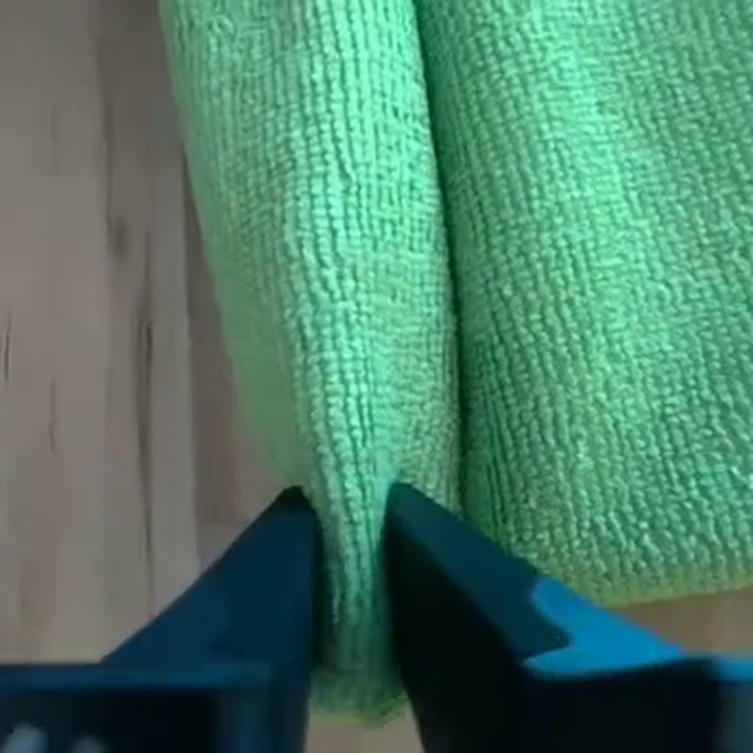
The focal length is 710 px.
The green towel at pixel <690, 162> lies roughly 3.1 in from the fingertips.
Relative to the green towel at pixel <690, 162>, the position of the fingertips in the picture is lower.
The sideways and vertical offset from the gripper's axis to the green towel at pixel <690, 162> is 2.2 in right and 2.0 in up.
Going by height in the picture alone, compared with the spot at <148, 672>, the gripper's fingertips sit higher.
